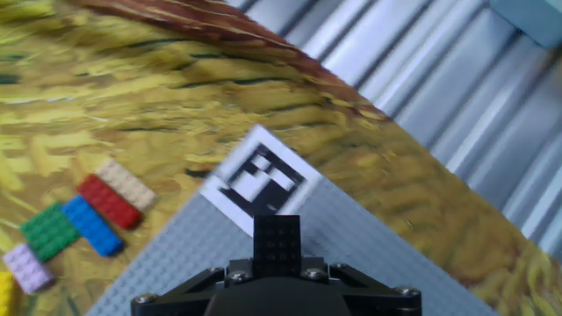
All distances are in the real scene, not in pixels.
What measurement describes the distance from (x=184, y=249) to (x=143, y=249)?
0.098 ft

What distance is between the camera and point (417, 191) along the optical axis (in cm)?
31.7

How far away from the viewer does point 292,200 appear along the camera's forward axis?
1.002ft

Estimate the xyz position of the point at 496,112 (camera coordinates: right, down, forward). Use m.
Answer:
(0.181, -0.035, 0.338)

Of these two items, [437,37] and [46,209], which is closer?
[46,209]

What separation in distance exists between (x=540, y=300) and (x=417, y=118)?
0.169 meters

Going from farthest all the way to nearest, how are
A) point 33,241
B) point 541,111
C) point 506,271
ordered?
point 541,111 > point 506,271 > point 33,241

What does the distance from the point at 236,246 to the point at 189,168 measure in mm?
70

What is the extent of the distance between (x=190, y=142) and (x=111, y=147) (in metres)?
0.060

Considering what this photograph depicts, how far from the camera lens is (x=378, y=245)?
1.002 ft

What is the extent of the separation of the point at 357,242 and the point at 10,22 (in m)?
0.317

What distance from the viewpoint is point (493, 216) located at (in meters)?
0.319

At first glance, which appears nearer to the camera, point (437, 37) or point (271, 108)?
point (271, 108)

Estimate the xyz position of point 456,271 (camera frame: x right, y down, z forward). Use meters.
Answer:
(0.133, 0.090, 0.307)

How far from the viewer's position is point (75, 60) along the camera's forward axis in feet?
1.019

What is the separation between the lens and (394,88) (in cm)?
33.4

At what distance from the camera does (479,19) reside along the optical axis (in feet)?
1.156

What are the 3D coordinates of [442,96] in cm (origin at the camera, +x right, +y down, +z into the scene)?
(13.4, -4.9, 33.6)

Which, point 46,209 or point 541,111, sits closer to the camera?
point 46,209

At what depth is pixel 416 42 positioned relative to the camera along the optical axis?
34.3cm

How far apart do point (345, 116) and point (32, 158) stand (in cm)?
24.2

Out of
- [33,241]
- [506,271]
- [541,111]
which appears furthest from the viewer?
[541,111]

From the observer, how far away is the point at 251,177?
0.306 m
